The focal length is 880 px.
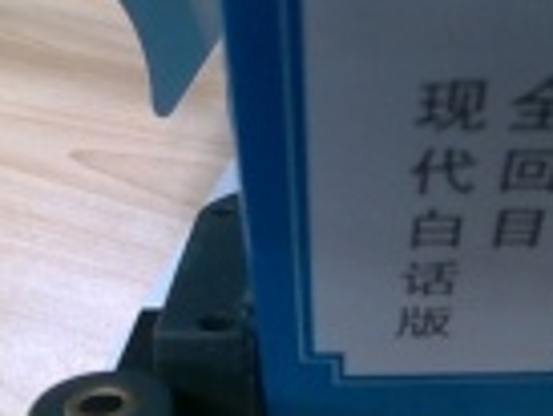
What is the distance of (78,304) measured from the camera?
22.0cm

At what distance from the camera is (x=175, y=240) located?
0.230 m

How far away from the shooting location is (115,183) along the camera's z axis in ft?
0.804

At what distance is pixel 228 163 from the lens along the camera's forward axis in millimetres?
247

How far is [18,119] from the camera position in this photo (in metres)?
0.264

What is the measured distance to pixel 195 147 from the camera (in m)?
0.251

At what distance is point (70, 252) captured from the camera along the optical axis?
9.06 inches

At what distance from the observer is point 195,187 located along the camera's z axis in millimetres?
241

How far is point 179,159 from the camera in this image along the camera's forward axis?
0.815ft

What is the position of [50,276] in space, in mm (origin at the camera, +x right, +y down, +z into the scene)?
(-57, 17, 226)

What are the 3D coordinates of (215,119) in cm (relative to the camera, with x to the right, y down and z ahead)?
(-1.7, -2.6, 25.8)
